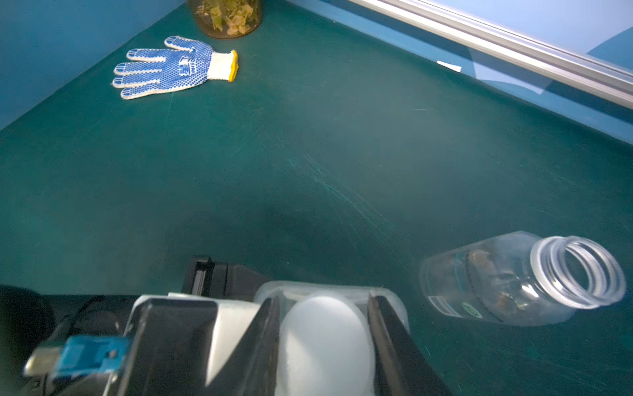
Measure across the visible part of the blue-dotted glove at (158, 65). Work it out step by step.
Real size ≈ 23.7 cm
Opposite edges: (115, 73), (236, 52)
Size in the image = √((236 - 115)² + (73 - 52)²) = 123 px
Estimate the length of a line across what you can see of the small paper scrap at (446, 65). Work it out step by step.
Real size ≈ 4.8 cm
Opposite edges: (437, 63), (461, 69)
Size in the image = √((461 - 437)² + (69 - 63)²) = 25 px
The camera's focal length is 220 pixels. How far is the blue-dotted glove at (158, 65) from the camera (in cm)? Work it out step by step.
Distance from the camera = focal length · real size / size in the image = 220 · 23.7 / 123 = 42.4 cm
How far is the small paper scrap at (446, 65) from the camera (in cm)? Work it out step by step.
Distance from the camera = focal length · real size / size in the image = 220 · 4.8 / 25 = 42.2 cm
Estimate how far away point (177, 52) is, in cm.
45.1
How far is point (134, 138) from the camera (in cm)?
36.7
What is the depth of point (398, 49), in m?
0.486
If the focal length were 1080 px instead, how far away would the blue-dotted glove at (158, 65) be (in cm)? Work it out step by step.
Distance from the camera = focal length · real size / size in the image = 1080 · 23.7 / 123 = 208.1 cm
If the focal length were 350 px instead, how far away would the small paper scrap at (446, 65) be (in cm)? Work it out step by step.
Distance from the camera = focal length · real size / size in the image = 350 · 4.8 / 25 = 67.2 cm
